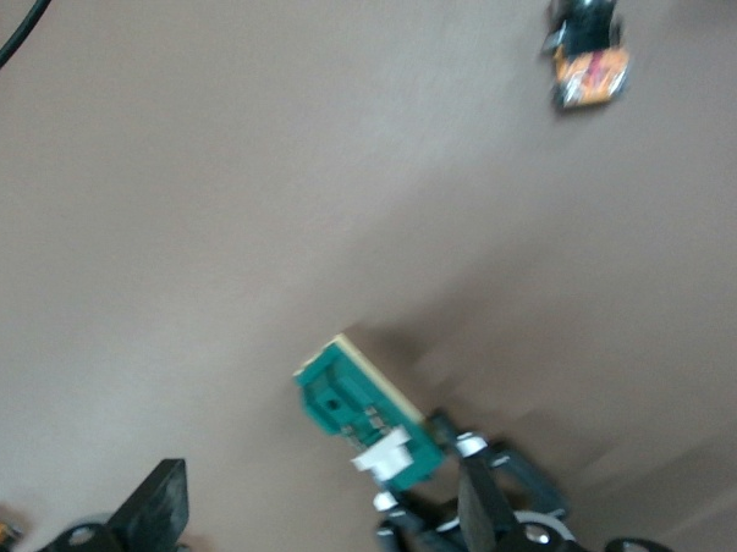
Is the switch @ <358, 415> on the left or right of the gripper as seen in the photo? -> Right.
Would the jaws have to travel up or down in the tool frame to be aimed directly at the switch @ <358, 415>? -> Down.
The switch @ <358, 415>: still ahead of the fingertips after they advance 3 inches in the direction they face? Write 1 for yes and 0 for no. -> 1
